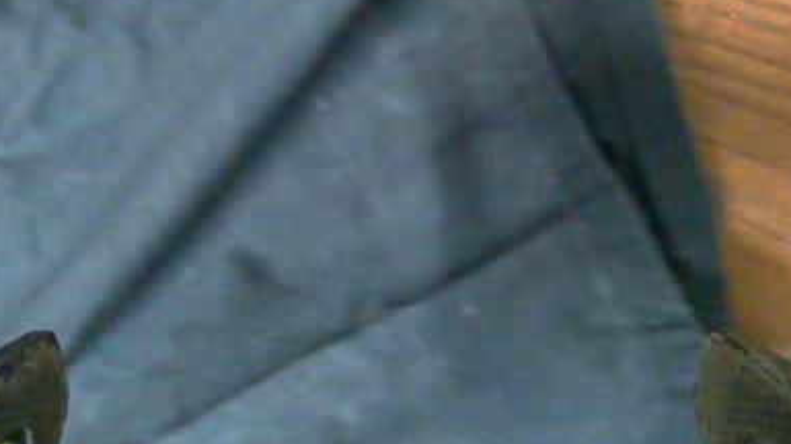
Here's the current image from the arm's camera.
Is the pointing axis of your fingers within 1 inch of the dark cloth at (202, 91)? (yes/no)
no
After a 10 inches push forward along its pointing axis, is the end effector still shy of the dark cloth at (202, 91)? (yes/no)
no
